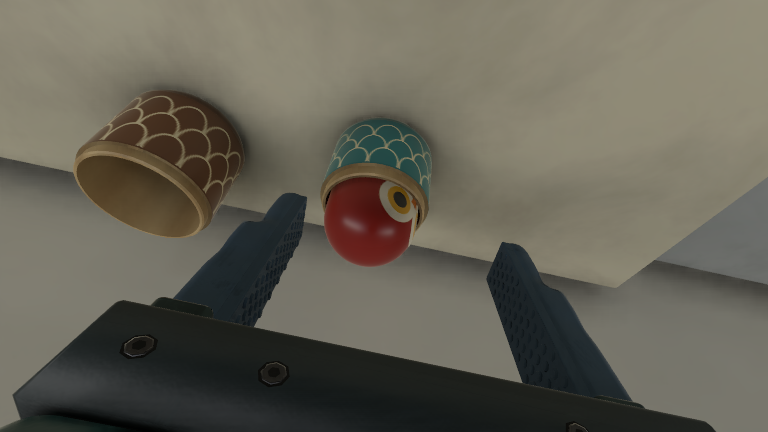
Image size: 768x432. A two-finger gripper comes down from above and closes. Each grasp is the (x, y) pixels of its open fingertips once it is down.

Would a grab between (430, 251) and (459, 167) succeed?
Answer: No

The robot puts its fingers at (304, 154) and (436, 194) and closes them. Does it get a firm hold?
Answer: No

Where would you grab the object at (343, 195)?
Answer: [[311, 192], [433, 225]]

